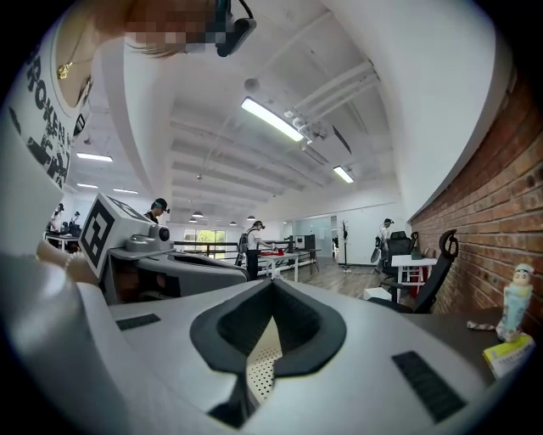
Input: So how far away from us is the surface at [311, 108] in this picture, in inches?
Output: It's roughly 55.6 in from the lens.
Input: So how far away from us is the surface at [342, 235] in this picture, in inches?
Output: It's roughly 180.0 in from the lens.
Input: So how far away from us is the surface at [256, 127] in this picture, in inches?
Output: It's roughly 96.5 in from the lens.
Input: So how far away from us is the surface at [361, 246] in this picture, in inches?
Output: It's roughly 156.5 in from the lens.
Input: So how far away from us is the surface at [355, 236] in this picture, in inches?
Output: It's roughly 166.1 in from the lens.
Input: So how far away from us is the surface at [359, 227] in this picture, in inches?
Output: It's roughly 163.2 in from the lens.
